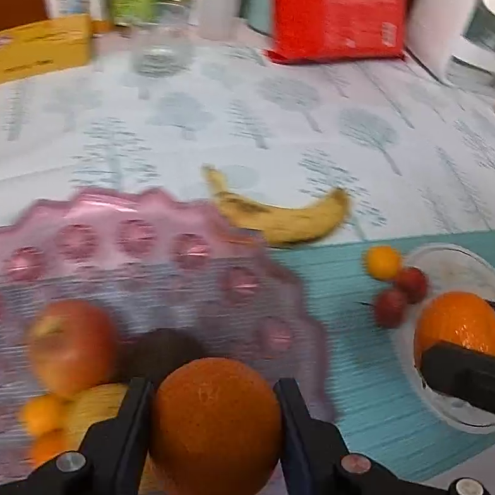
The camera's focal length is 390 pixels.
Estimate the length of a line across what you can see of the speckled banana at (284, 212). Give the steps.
Physical span ~ 11.9 cm
Edges: (214, 201), (342, 222)
Apparent span = sqrt((342 - 214)**2 + (222 - 201)**2) = 130 px
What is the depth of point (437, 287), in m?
0.345
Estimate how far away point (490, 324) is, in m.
0.123
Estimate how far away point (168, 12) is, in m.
0.480
